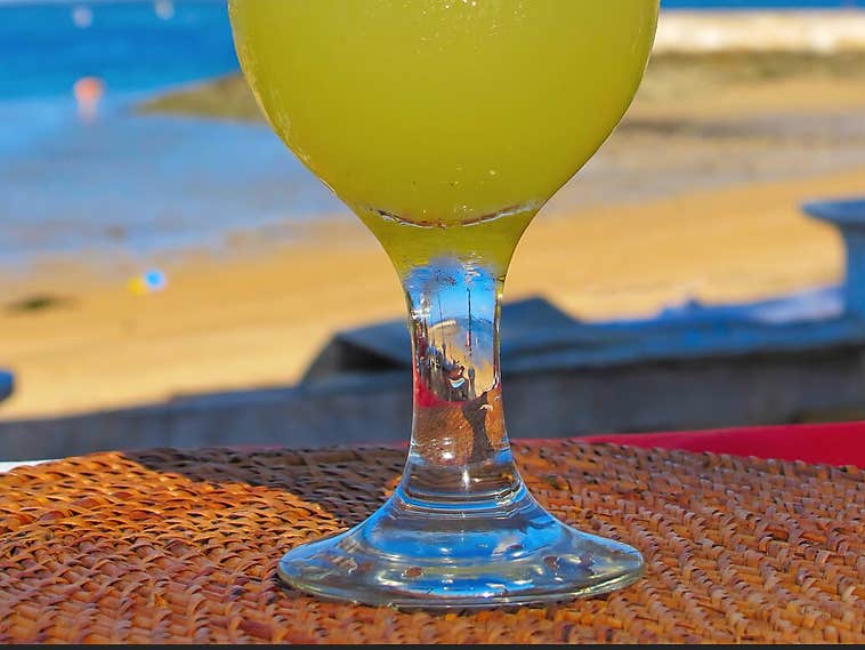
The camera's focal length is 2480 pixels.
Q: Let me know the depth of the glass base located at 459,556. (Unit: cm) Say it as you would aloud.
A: Forty-eight centimetres.
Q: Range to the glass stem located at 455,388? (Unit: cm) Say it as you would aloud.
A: Fifty-one centimetres.
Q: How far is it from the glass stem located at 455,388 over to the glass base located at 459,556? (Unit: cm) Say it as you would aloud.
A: Four centimetres.
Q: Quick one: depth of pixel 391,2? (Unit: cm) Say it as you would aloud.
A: Forty-nine centimetres.
